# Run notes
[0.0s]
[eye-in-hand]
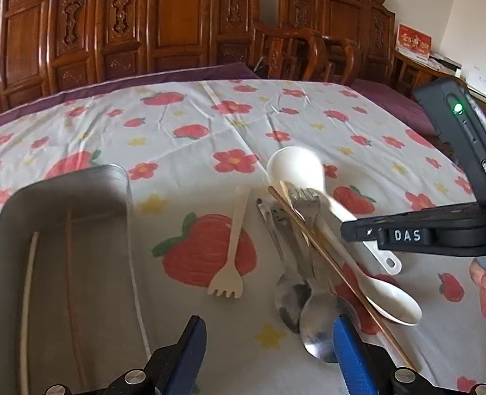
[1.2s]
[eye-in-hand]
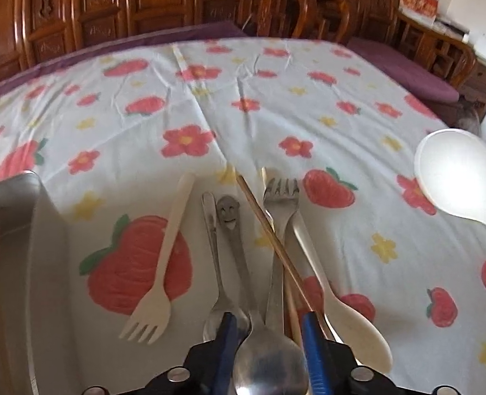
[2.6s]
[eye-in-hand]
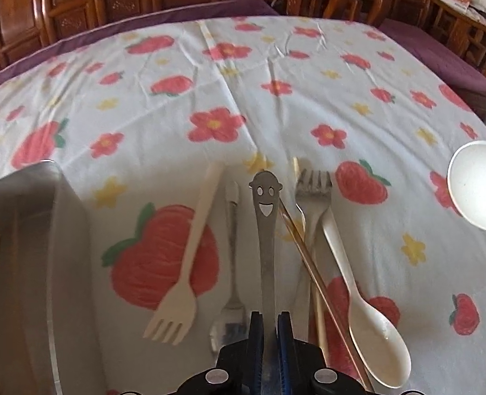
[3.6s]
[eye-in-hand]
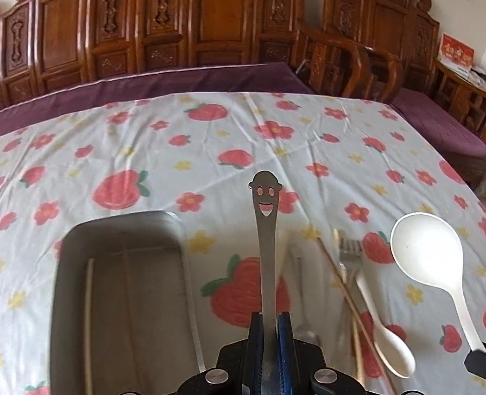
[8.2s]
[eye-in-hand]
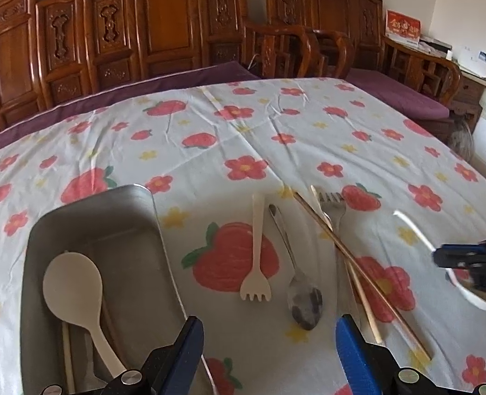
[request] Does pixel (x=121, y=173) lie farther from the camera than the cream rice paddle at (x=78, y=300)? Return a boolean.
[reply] true
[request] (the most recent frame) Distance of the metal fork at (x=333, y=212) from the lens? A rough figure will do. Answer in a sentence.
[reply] Along the camera's viewing axis, the metal fork at (x=333, y=212) is 0.30 metres out.
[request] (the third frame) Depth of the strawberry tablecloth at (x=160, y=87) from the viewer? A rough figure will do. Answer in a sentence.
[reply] Judging by eye, the strawberry tablecloth at (x=160, y=87) is 0.32 metres from the camera.
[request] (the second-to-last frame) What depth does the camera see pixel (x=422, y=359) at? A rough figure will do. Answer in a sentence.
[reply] The scene depth at pixel (x=422, y=359) is 0.21 metres.
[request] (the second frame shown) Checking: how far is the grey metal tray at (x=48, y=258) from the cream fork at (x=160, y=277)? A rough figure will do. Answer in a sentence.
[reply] The distance of the grey metal tray at (x=48, y=258) from the cream fork at (x=160, y=277) is about 0.08 metres.
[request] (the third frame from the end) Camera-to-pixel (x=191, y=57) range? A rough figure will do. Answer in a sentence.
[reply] The distance between the camera and pixel (x=191, y=57) comes out to 0.37 metres.
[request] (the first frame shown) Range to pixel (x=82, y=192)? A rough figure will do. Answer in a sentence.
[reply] Seen from the camera, pixel (x=82, y=192) lies at a depth of 0.23 metres.
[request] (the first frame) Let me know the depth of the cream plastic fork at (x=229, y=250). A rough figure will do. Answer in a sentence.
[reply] From where the picture was taken, the cream plastic fork at (x=229, y=250) is about 0.23 metres away.
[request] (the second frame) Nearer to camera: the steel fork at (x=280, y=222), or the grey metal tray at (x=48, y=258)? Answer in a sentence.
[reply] Of the steel fork at (x=280, y=222) and the grey metal tray at (x=48, y=258), the camera is closer to the grey metal tray.
